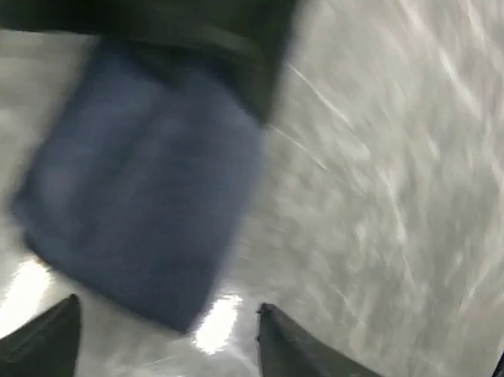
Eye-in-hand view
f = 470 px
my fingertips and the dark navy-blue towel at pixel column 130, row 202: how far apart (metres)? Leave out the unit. 0.076
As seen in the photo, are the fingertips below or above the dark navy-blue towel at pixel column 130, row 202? below
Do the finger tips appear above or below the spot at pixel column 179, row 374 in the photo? above
